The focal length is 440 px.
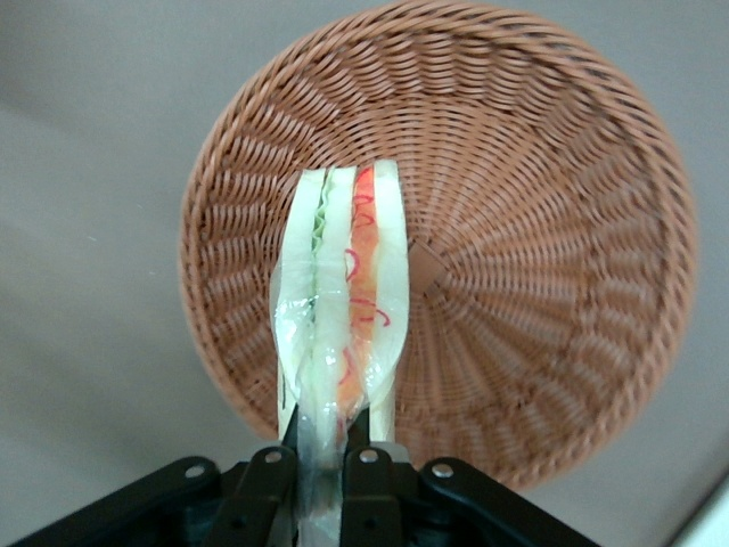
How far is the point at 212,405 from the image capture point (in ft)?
1.150

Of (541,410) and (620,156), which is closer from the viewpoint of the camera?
(620,156)

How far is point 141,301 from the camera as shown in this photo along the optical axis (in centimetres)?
33.9

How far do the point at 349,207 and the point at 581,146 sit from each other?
0.509 ft

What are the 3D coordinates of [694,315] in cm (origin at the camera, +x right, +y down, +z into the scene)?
(21.7, 2.4, 29.1)

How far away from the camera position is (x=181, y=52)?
296 millimetres

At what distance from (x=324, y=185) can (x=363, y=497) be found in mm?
128

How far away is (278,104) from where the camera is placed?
0.251 m

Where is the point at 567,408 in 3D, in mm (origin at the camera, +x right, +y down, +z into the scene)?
(123, 79, 271)

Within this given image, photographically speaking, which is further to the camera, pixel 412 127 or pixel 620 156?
pixel 412 127

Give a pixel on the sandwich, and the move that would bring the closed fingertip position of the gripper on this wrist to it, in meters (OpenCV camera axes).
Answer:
(343, 309), offset (0.004, -0.042, -0.012)

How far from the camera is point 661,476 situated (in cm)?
31.7

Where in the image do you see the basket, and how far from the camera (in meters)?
[547, 228], 0.272 meters

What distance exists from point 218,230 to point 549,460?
0.809 feet

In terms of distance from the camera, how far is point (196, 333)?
27.8 cm

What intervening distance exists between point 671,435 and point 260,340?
0.297 metres

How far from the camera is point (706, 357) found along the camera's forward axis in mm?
296

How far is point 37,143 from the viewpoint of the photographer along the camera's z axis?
32.1 centimetres

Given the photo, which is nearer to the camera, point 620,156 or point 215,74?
point 620,156
